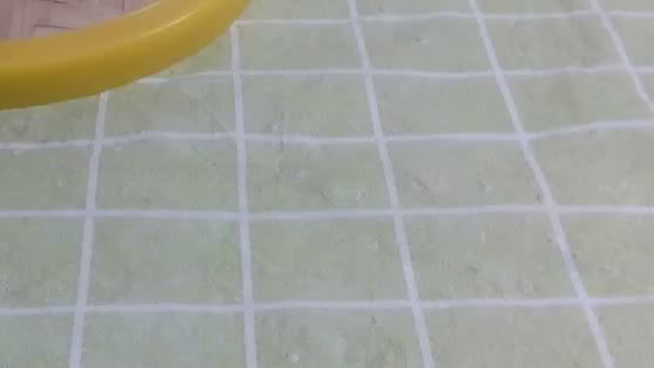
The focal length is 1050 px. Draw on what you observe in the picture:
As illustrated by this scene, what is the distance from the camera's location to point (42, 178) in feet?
1.118

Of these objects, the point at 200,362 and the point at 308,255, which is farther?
the point at 308,255

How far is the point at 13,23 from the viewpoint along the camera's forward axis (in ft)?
1.242

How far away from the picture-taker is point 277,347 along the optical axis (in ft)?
0.947

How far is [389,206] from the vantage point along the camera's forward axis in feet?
1.119

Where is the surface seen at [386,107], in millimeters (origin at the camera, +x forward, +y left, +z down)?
(385, -21, -27)

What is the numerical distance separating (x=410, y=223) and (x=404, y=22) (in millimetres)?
124

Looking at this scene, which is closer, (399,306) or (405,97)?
(399,306)

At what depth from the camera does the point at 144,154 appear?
0.355m

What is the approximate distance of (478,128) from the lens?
37.8 cm

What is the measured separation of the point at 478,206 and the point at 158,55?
0.437ft

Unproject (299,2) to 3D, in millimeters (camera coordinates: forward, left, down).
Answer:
(442, 12, -73)

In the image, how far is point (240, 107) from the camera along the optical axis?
0.380 m

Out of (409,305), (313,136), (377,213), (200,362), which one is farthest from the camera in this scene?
(313,136)

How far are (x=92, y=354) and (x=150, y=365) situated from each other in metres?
0.017

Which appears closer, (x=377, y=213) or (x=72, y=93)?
(x=377, y=213)

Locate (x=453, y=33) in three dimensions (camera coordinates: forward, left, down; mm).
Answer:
(429, -49, -58)

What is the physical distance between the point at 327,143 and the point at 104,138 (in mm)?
77

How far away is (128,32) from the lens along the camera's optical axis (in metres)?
0.387

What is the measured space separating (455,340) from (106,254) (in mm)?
106

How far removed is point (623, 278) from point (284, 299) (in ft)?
0.329

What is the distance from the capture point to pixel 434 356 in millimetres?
290

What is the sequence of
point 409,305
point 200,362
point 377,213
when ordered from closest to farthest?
point 200,362, point 409,305, point 377,213
